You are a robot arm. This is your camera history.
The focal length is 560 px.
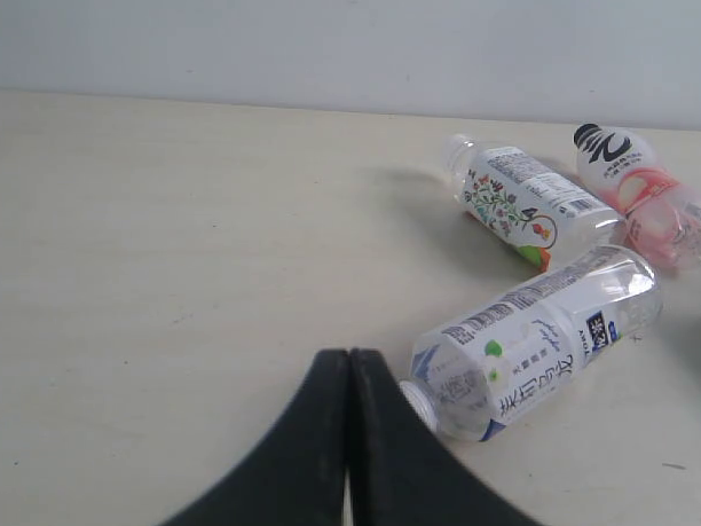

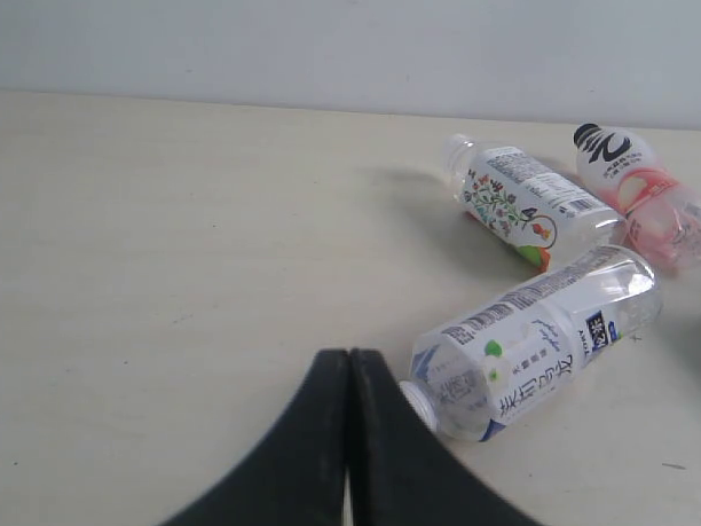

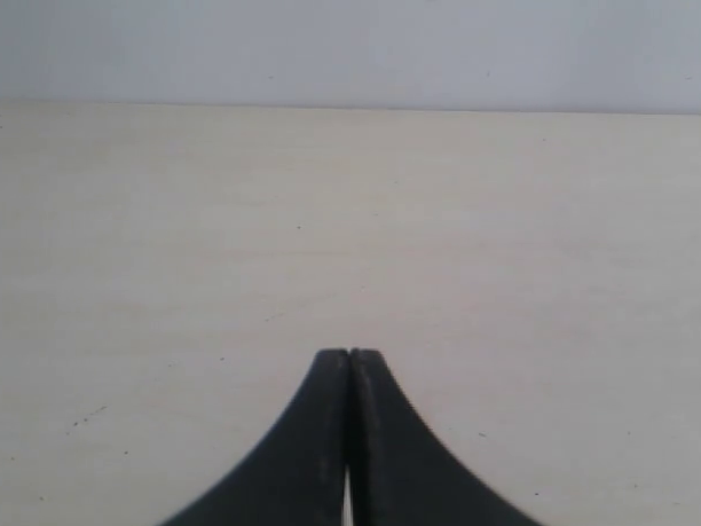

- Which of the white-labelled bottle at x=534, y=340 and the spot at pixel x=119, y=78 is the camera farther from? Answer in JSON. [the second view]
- {"estimate": "spot at pixel x=119, y=78"}
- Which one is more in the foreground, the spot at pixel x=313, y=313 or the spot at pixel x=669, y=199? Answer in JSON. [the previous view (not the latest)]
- {"estimate": "spot at pixel x=313, y=313"}
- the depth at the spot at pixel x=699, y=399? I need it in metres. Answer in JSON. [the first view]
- {"estimate_m": 0.37}
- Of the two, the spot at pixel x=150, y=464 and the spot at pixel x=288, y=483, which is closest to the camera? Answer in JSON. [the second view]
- {"estimate": "spot at pixel x=288, y=483"}
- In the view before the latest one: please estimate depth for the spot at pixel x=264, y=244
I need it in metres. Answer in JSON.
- {"estimate_m": 0.44}
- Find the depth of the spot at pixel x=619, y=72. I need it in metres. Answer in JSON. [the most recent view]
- {"estimate_m": 0.67}
